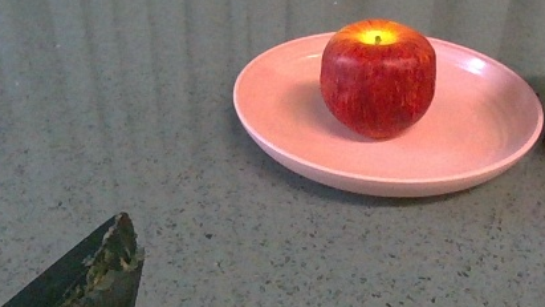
Q: If this photo were flipped vertically, which side would the plate seen at 459,154 be on, left or right?
A: right
Q: Does hugging the right side of the frame give less or more clearance from the plate seen at 459,154 than hugging the left side?
A: less
